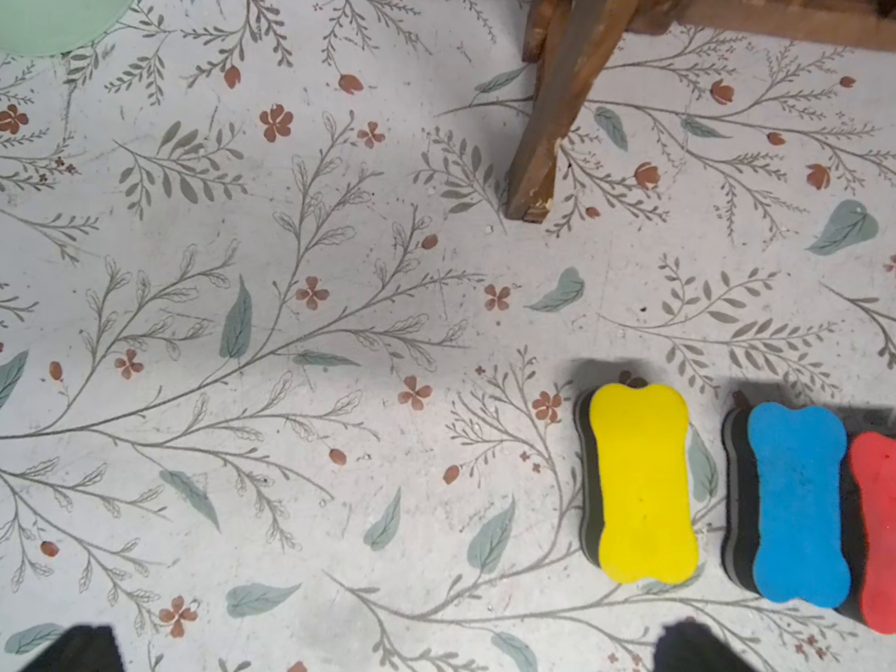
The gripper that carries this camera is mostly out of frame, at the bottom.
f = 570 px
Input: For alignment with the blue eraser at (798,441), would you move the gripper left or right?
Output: Right.
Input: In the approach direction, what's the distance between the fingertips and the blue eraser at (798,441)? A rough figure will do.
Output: Roughly 118 mm.
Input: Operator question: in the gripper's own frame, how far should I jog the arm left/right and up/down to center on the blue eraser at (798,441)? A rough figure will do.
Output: Right by 165 mm and down by 49 mm.
